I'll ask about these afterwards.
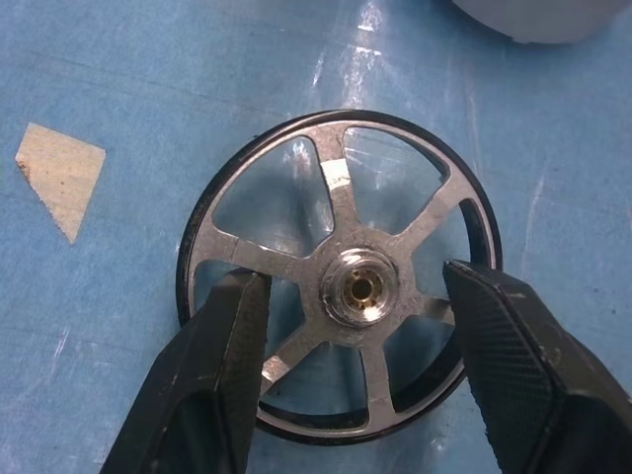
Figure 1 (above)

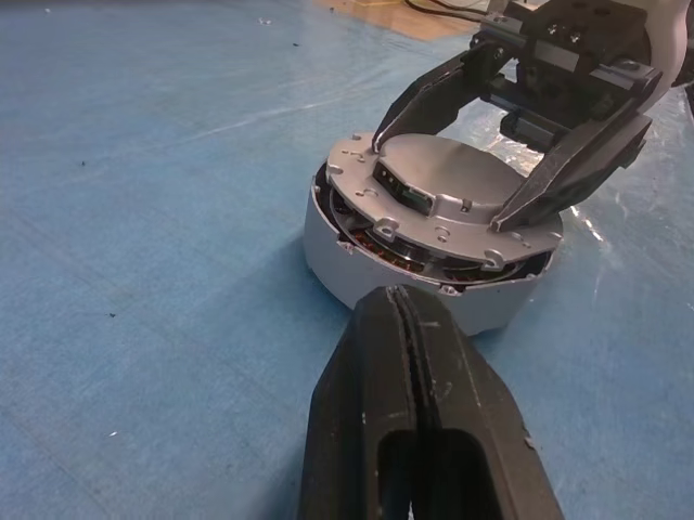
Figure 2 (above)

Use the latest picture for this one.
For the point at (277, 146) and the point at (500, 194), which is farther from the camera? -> The point at (277, 146).
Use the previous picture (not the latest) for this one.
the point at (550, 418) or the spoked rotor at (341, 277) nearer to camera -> The point at (550, 418), by the look of it.
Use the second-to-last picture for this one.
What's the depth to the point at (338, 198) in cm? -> Approximately 10 centimetres.
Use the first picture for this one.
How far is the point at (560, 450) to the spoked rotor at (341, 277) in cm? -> Just about 5 centimetres.
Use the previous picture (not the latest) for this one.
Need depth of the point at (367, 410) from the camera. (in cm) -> Somewhere near 10 centimetres.
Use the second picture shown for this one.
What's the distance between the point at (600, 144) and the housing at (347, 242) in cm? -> roughly 10 centimetres
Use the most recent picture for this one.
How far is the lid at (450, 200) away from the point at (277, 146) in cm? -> Roughly 14 centimetres.
